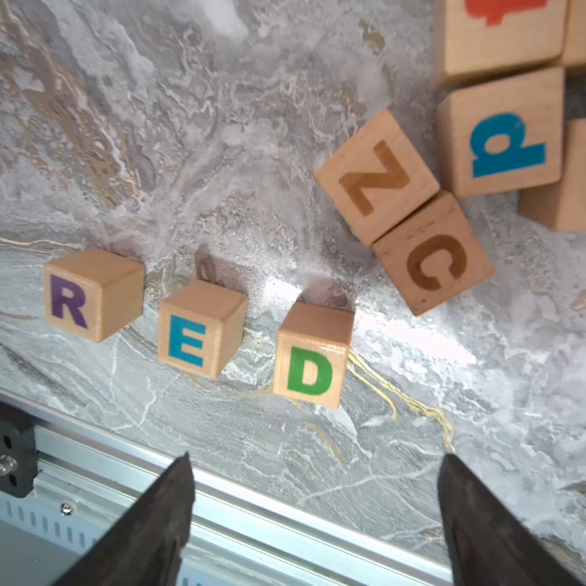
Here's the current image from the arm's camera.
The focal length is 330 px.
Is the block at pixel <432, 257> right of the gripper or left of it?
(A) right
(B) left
(A)
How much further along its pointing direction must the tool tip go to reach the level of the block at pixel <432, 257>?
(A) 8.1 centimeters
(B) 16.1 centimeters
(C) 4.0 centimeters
(C)
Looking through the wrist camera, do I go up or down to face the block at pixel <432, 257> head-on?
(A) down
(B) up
(B)
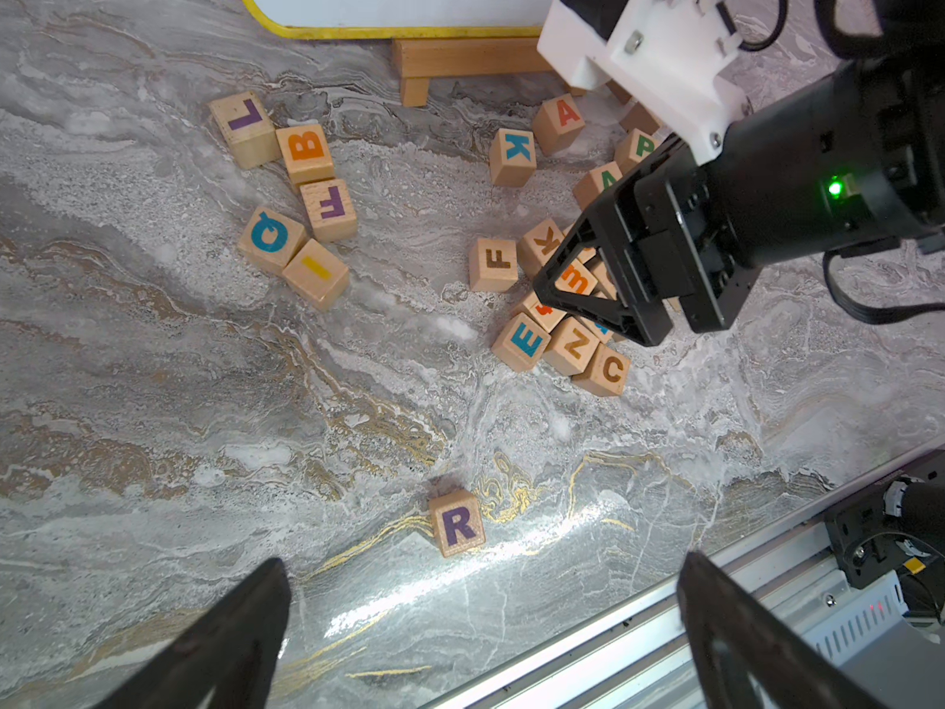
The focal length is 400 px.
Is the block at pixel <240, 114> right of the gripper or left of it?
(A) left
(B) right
(A)
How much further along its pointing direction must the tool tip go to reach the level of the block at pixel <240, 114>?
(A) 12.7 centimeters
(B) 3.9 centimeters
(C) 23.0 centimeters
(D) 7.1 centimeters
(C)
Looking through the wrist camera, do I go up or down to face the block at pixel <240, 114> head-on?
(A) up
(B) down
(A)
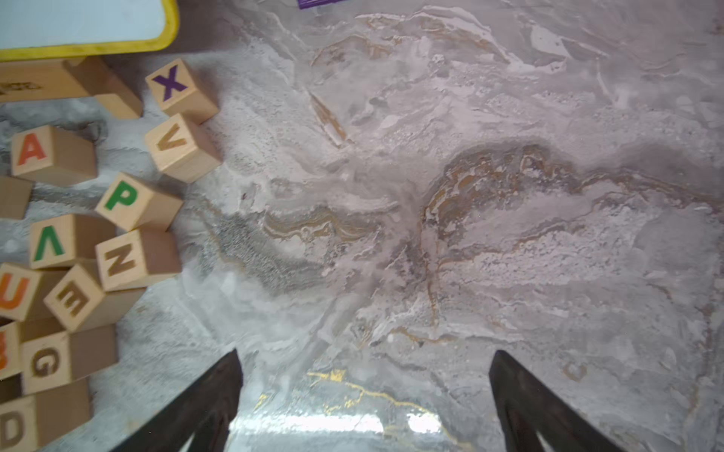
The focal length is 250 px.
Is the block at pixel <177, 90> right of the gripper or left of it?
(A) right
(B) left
(B)
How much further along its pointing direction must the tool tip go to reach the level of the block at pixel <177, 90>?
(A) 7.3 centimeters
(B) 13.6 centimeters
(B)
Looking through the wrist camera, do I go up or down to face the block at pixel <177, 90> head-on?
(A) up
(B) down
(A)
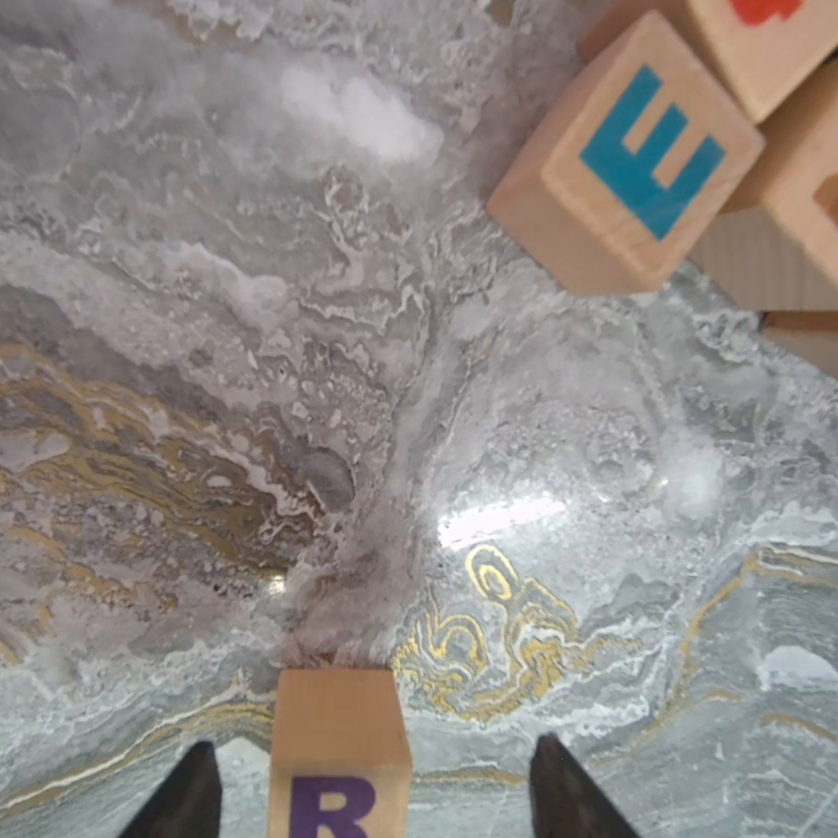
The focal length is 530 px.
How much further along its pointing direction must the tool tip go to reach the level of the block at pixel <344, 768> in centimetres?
0.8 centimeters
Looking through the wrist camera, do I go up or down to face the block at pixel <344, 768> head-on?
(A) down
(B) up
(A)
